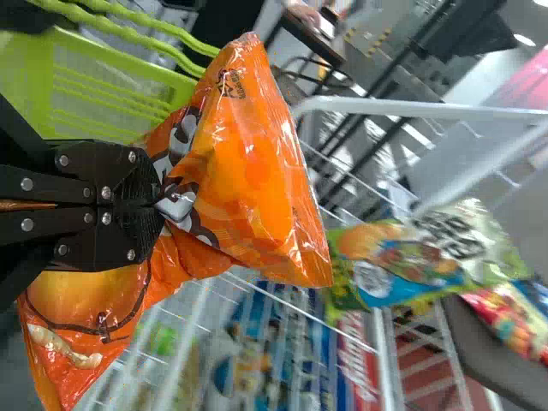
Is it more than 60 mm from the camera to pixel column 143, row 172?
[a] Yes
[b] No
a
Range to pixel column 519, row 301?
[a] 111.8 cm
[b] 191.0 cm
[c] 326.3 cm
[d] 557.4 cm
a
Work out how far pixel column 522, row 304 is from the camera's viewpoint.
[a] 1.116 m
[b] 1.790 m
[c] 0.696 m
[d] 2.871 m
a
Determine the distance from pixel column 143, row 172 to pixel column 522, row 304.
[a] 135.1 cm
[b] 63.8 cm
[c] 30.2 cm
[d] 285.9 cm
a
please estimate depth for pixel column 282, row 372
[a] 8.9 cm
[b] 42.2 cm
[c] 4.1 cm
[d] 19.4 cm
b
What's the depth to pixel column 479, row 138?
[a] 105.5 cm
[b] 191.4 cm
b
